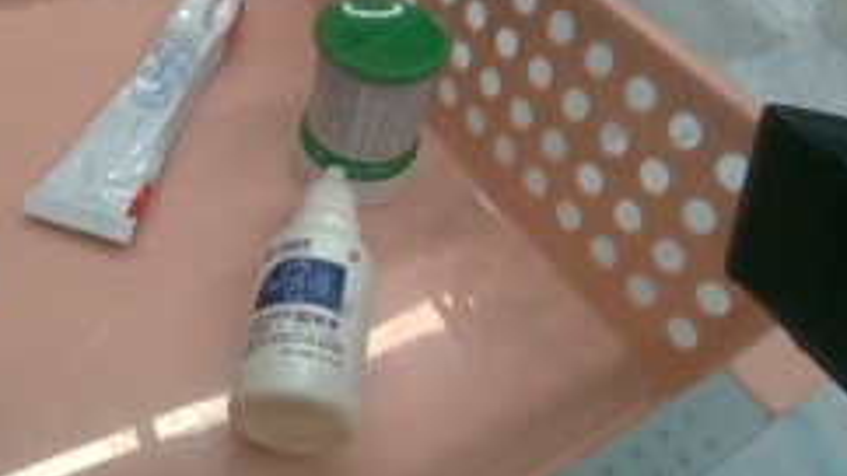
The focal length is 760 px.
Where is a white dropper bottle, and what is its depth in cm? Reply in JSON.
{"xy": [299, 376], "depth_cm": 16.9}
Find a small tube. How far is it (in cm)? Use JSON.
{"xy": [89, 197], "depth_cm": 22.1}
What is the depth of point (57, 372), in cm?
19.6
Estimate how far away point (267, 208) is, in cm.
24.0
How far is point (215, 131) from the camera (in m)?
0.261
